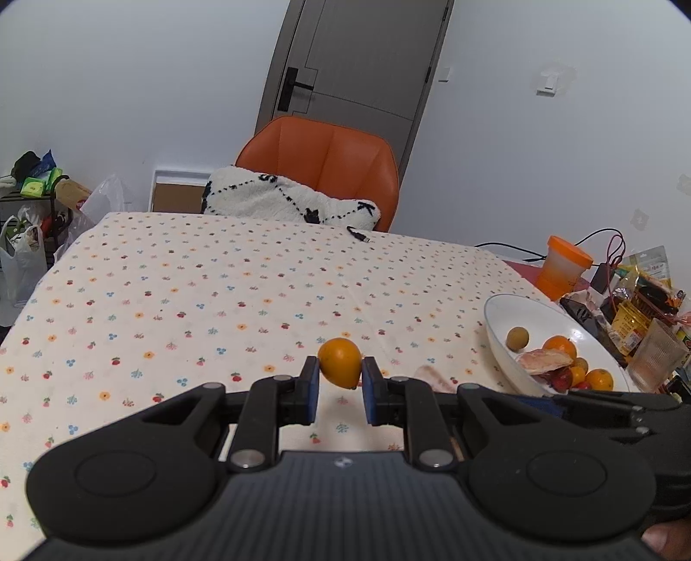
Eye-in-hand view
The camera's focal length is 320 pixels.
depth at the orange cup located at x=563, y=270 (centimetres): 49.1
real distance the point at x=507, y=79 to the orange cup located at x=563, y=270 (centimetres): 109.4
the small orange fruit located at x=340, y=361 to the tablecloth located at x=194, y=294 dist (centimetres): 18.8
